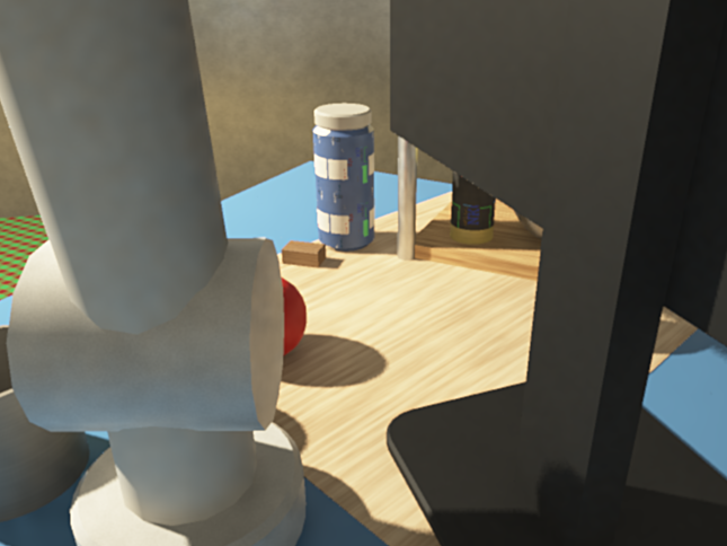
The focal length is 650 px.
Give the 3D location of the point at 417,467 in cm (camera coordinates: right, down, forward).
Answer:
(3.2, 11.3, 37.6)

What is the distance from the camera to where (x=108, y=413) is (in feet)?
0.90

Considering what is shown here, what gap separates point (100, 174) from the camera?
222mm

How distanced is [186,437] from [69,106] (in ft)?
0.50

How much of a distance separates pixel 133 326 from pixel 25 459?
155mm

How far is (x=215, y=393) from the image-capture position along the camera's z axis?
26.5 cm

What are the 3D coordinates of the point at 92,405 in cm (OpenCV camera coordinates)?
(-11.1, 5.4, 27.1)

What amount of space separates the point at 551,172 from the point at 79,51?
18.9cm

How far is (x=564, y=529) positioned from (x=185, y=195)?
241 mm

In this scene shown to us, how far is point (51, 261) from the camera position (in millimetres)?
276

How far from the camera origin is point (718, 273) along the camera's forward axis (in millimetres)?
236

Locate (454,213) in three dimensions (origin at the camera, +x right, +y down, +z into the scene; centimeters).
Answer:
(9.2, -6.0, 64.9)

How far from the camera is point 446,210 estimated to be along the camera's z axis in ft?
2.42

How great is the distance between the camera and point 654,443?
0.39 m

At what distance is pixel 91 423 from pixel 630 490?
11.02 inches

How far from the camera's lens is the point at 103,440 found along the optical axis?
421 mm

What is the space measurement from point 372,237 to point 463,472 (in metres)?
0.35

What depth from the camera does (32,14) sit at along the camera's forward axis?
7.56 inches
